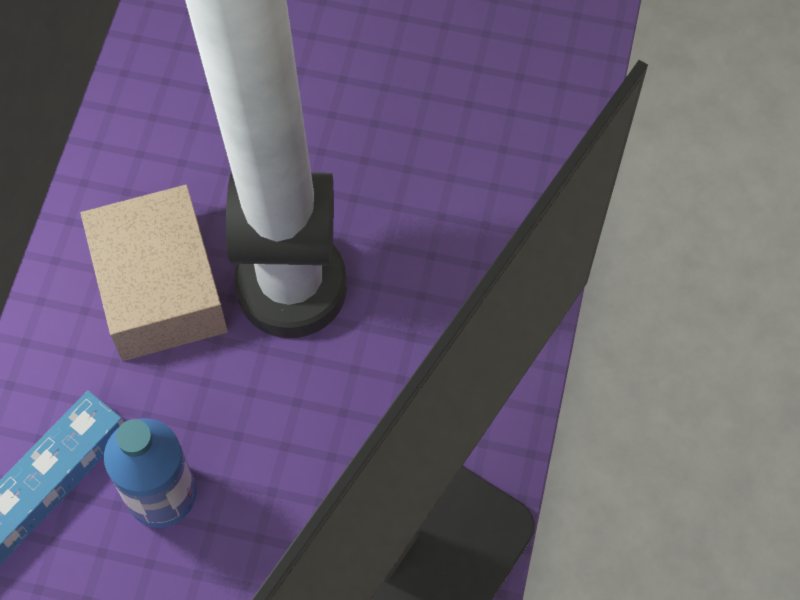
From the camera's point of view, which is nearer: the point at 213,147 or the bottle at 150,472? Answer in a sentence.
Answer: Looking at the point at 213,147 and the bottle at 150,472, what sits nearer the lens is the bottle at 150,472.
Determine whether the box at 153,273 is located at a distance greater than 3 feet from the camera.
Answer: yes
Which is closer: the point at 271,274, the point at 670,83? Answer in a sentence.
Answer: Of the point at 670,83 and the point at 271,274, the one nearer the lens is the point at 271,274.
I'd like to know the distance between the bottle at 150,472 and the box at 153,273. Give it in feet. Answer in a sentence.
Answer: As the crow flies, the bottle at 150,472 to the box at 153,273 is 0.8 feet.
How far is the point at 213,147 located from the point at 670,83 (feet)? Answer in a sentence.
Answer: Measured point to point, the point at 213,147 and the point at 670,83 are 4.1 feet apart.
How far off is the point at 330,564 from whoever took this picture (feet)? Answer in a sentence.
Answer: The photo places the point at 330,564 at a depth of 3.4 feet.
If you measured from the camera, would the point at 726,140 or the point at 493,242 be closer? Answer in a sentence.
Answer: Measured from the camera, the closer of the point at 726,140 and the point at 493,242 is the point at 493,242.
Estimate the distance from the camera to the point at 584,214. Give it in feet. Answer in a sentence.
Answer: The point at 584,214 is at a depth of 3.9 feet.
